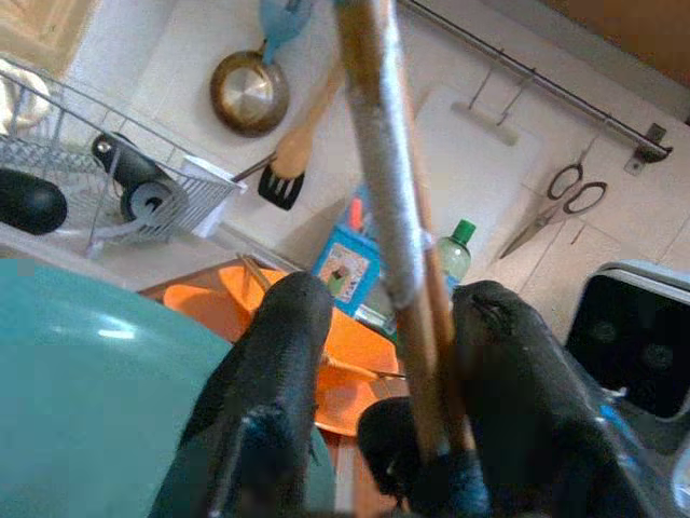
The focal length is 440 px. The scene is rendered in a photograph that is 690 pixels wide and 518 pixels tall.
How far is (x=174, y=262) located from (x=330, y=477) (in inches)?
13.86

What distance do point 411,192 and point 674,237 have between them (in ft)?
2.926

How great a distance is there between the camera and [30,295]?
9.90 inches

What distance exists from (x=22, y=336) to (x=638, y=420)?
28.9 cm

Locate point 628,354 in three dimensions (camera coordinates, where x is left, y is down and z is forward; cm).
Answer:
(-9.5, 3.2, 14.7)

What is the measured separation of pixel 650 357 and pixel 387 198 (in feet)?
0.393

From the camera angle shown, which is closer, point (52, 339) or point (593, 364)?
point (593, 364)

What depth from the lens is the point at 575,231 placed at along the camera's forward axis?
0.772m

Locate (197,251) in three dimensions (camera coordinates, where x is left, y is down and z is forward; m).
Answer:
(0.212, -0.011, 0.615)

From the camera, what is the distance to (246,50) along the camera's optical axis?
0.767 meters

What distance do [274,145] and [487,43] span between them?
0.401 meters

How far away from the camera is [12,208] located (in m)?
0.330

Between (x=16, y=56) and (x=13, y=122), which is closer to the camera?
(x=13, y=122)

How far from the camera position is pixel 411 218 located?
0.258 ft

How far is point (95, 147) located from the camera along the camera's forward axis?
0.561 metres

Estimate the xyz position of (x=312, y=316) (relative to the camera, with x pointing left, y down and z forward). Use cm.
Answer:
(0.7, 1.1, 8.2)

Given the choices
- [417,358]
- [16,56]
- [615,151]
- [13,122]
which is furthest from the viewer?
[615,151]

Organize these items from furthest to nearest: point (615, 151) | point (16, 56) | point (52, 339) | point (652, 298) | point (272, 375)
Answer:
1. point (615, 151)
2. point (16, 56)
3. point (52, 339)
4. point (652, 298)
5. point (272, 375)

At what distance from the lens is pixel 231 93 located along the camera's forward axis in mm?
756

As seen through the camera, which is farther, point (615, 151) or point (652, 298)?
point (615, 151)

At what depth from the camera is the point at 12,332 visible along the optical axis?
233mm

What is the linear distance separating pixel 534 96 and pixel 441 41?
18.2 centimetres

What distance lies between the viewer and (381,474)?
4.26 inches
